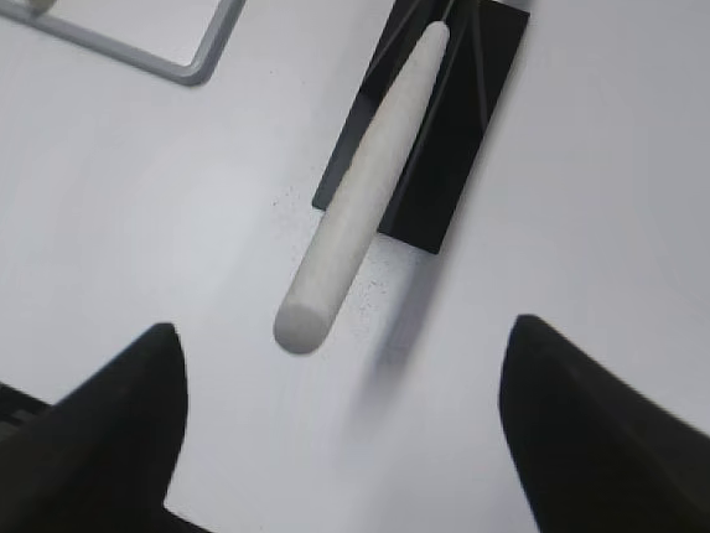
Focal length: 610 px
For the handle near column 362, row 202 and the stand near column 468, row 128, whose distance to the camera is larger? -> The stand
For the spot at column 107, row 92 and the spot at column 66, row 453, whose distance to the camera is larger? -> The spot at column 107, row 92
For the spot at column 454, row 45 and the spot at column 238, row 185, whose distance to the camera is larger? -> The spot at column 238, row 185
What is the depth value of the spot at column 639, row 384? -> 341 millimetres
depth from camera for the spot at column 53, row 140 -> 359 millimetres
